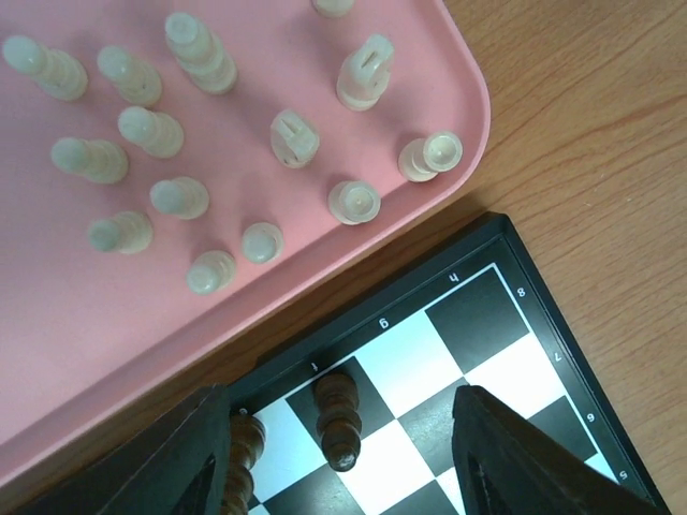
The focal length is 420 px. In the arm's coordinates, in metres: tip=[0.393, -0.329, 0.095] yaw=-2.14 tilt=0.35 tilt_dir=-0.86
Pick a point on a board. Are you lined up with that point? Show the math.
Board: at (470, 315)
Spot straight below the gripper: (324, 333)
Gap right in the image ≈ 0.056 m
Gap up in the image ≈ 0.005 m
Image right, in the arm's axes = (cos(yaw), sin(yaw)) = (cos(-2.14), sin(-2.14)) = (-0.539, -0.842)
Image up, in the arm's axes = (-sin(yaw), cos(yaw)) = (0.842, -0.539)
Move = gap right × image right + gap up × image up = 0.056 × (-0.539, -0.842) + 0.005 × (0.842, -0.539) = (-0.026, -0.050) m
Goal = tip + move = (0.393, -0.329) + (-0.026, -0.050) = (0.367, -0.379) m
Distance to move = √((-0.026)² + (-0.050)²) = 0.056 m
Lined up (within 0.02 m)? 0.056 ≥ 0.02, so no
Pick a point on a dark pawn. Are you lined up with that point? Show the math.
Dark pawn: at (339, 424)
Spot straight below the gripper: (324, 333)
Gap right in the image ≈ 0.003 m
Gap up in the image ≈ -0.021 m
Image right, in the arm's axes = (cos(yaw), sin(yaw)) = (cos(-2.14), sin(-2.14)) = (-0.539, -0.842)
Image up, in the arm's axes = (-sin(yaw), cos(yaw)) = (0.842, -0.539)
Move = gap right × image right + gap up × image up = 0.003 × (-0.539, -0.842) + (-0.021) × (0.842, -0.539) = (-0.019, 0.009) m
Goal = tip + move = (0.393, -0.329) + (-0.019, 0.009) = (0.374, -0.320) m
Distance to move = √((-0.019)² + 0.009²) = 0.021 m
Lined up (within 0.02 m)? 0.021 ≥ 0.02, so no
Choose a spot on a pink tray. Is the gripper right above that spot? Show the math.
Pink tray: at (99, 327)
Spot straight below the gripper: (324, 333)
Gap right in the image ≈ -0.089 m
Gap up in the image ≈ 0.000 m
Image right, in the arm's axes = (cos(yaw), sin(yaw)) = (cos(-2.14), sin(-2.14)) = (-0.539, -0.842)
Image up, in the arm's axes = (-sin(yaw), cos(yaw)) = (0.842, -0.539)
Move = gap right × image right + gap up × image up = -0.089 × (-0.539, -0.842) + 0.000 × (0.842, -0.539) = (0.048, 0.075) m
Goal = tip + move = (0.393, -0.329) + (0.048, 0.075) = (0.441, -0.254) m
Distance to move = √(0.048² + 0.075²) = 0.089 m
Lined up (within 0.02 m)? 0.089 ≥ 0.02, so no
